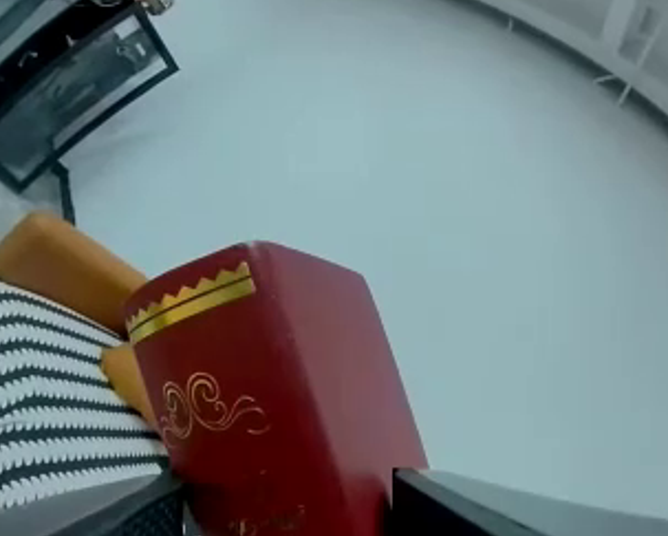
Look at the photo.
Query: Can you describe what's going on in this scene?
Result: A dark red, book-like object with gold decoration is at the gripper, in front of a wide, pale, plain surface. To its left are an orange-brown item and something striped in white and dark. A black-framed object is in the upper left corner, and a white structure is in the upper right.
Query: Tell me the distance from the viewpoint to the spot at (386, 45).
Result: Its depth is about 1.7m.
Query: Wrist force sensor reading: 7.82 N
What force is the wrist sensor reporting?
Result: 7.82 N
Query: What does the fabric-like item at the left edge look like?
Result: It has alternating white and dark stripes with jagged, zigzag-like edges.
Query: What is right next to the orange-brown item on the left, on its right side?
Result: The dark red object with gold decoration
Query: Estimate, in the real 3D scene, the distance from the red book at (270, 404) to the spot at (459, 43).
Result: Roughly 2.1m.
Query: What's the camera's distance to the spot at (292, 80)?
Result: Close to 1.7m.
